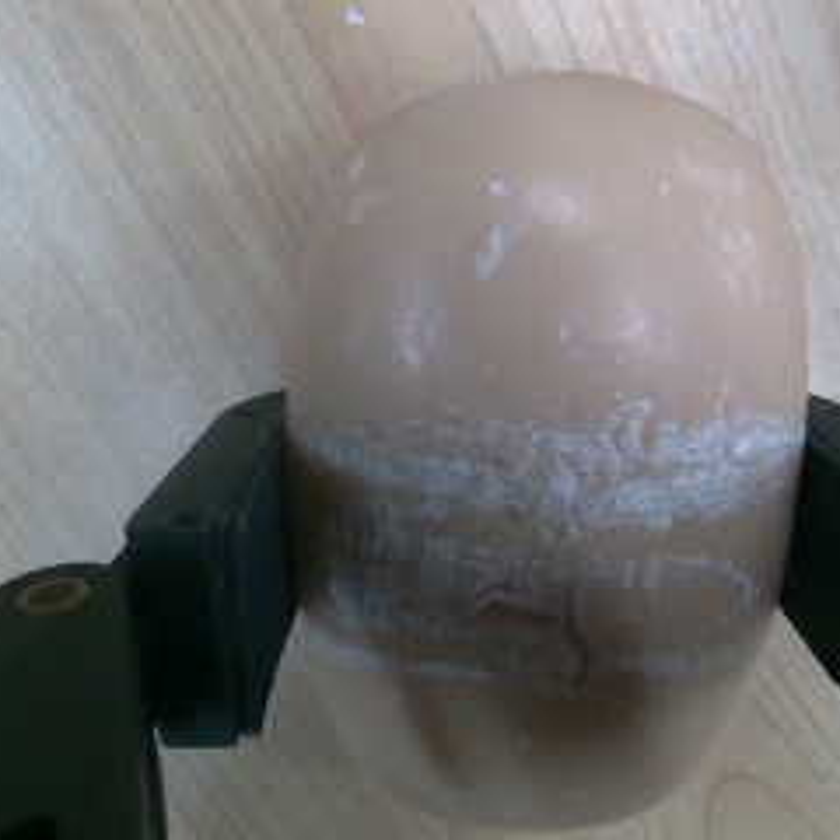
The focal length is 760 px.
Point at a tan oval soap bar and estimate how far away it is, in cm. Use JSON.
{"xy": [547, 348], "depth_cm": 6.0}
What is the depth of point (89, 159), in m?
0.10
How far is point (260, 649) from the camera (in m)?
0.07
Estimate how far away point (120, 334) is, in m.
0.10
